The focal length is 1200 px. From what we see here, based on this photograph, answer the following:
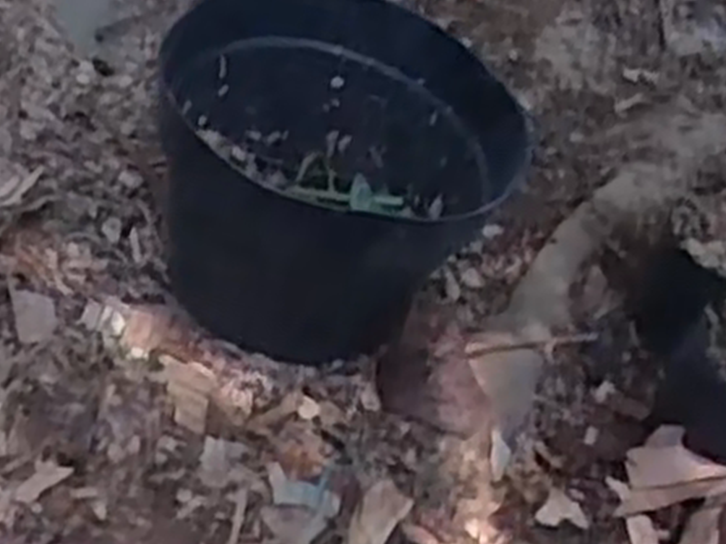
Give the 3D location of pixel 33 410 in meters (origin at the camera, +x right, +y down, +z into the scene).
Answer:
(-0.168, 0.070, 0.615)

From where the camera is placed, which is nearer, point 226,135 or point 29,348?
point 29,348

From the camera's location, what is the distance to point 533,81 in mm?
1047

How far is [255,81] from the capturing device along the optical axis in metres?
0.797

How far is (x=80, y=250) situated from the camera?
0.743 meters

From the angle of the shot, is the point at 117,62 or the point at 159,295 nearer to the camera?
the point at 159,295

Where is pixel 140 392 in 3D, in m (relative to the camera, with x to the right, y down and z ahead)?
(-0.117, 0.063, 0.638)

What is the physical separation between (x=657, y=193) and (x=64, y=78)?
0.466m

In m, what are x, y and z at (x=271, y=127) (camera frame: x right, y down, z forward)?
(-0.063, -0.099, 0.818)

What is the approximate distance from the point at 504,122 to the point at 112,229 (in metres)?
0.260

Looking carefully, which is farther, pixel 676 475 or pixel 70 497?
pixel 676 475

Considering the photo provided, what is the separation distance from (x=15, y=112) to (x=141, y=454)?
34.3 centimetres

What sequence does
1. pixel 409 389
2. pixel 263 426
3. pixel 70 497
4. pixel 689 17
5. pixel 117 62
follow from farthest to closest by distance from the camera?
pixel 689 17, pixel 117 62, pixel 409 389, pixel 263 426, pixel 70 497

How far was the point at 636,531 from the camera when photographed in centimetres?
72.1

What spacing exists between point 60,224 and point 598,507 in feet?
1.210

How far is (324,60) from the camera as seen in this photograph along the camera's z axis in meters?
0.796

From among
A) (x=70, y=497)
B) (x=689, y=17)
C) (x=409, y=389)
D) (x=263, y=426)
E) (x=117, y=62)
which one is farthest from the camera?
(x=689, y=17)

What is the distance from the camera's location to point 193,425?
0.642 metres

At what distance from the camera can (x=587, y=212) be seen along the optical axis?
89.6 centimetres

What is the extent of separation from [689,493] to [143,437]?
12.84 inches

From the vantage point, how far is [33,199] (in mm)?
755

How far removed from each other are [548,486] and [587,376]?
0.308 ft

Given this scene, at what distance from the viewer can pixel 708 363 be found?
0.732 meters
